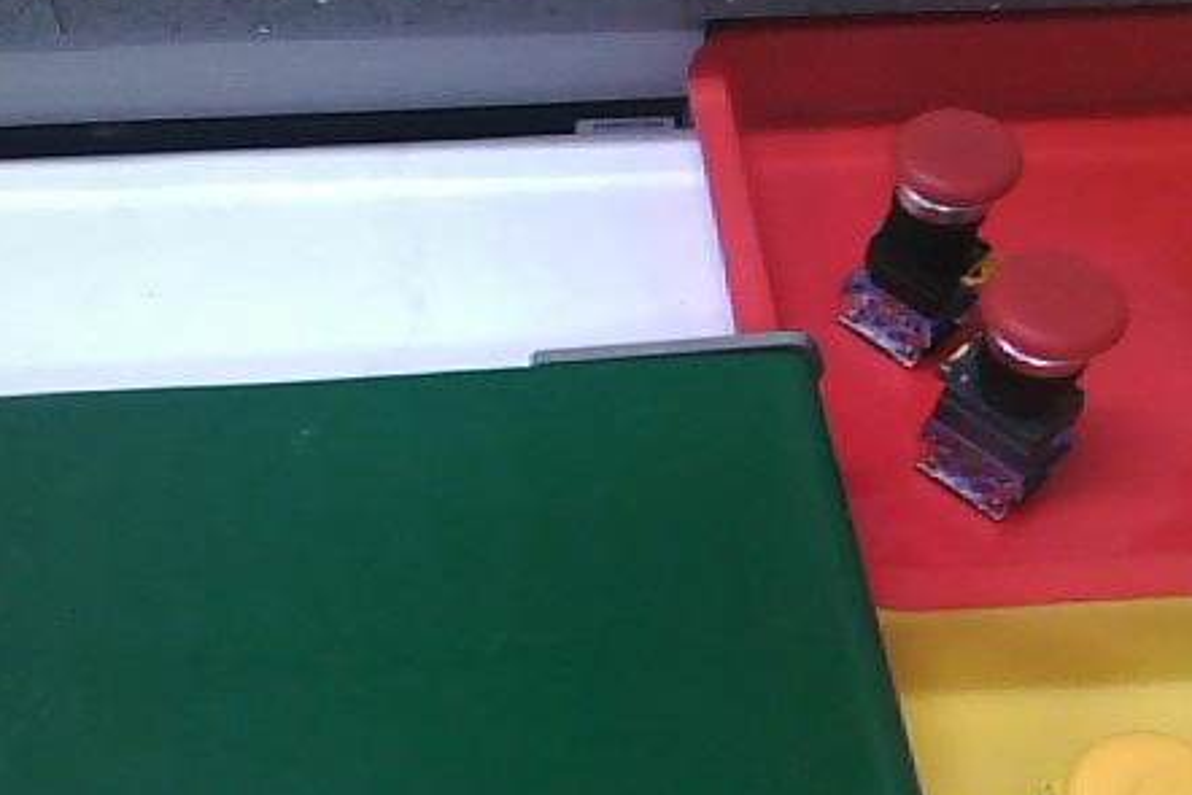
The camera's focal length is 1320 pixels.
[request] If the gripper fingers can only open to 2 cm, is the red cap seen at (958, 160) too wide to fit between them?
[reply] yes
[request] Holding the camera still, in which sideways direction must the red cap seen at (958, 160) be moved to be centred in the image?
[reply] left
